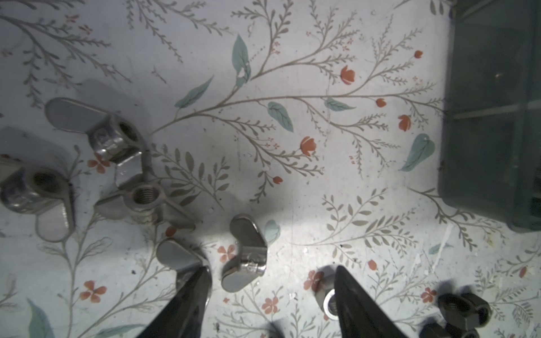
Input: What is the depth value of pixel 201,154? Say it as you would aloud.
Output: one hundred twenty-one millimetres
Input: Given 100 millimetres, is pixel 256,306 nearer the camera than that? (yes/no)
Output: no
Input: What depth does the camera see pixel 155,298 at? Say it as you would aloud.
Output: one hundred twenty-four millimetres
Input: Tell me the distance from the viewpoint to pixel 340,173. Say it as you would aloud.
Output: one hundred thirty-eight millimetres
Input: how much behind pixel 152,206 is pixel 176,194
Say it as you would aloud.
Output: twenty-one millimetres
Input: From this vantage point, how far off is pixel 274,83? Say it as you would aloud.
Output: one hundred twenty-four millimetres
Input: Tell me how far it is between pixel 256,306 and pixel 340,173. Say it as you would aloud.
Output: one hundred eight millimetres
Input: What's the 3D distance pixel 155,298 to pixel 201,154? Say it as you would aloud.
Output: ninety-three millimetres
